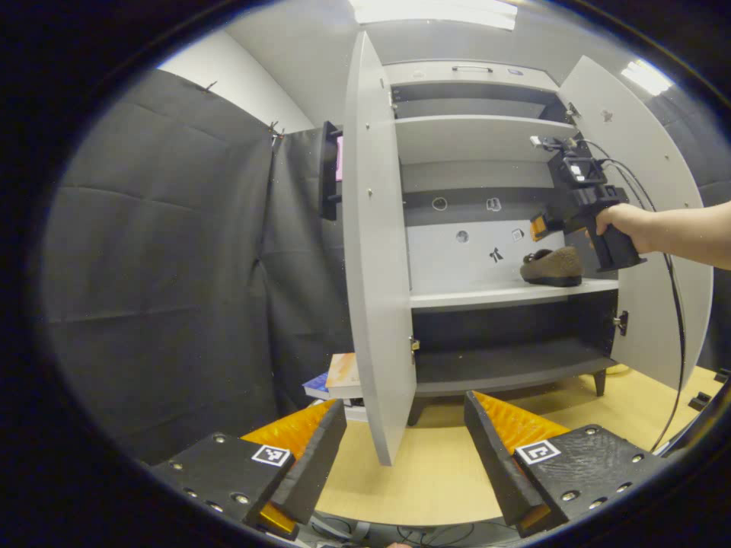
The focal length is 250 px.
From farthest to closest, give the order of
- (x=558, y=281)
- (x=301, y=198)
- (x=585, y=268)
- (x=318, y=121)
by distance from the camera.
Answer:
(x=318, y=121)
(x=301, y=198)
(x=585, y=268)
(x=558, y=281)

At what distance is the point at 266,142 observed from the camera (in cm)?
108.7

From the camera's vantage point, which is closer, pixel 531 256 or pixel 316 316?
pixel 531 256

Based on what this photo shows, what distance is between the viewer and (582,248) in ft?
1.536

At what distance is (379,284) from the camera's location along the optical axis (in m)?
0.234

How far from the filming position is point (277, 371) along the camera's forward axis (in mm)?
1012

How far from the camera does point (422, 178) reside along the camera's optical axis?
2.230ft

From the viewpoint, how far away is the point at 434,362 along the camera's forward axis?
53.2cm

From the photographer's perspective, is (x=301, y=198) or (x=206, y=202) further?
(x=301, y=198)

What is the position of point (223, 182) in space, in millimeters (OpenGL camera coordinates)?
(-619, 437, -844)

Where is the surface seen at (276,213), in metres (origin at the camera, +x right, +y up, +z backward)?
(-0.423, 0.317, -1.052)

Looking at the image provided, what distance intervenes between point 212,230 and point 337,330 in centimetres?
69.0

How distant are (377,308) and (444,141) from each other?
572 millimetres

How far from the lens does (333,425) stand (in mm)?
116

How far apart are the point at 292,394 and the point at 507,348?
0.968 meters

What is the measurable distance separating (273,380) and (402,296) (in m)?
0.929

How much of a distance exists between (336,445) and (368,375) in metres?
0.087

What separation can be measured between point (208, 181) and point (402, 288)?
0.923 metres

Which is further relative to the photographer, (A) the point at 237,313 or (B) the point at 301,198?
(B) the point at 301,198

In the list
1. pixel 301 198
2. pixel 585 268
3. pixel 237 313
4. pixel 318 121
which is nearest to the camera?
pixel 585 268

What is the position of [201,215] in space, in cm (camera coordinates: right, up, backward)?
(-63.0, 24.7, -74.7)

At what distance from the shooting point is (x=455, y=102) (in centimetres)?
50.5

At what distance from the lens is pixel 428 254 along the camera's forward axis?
686 millimetres
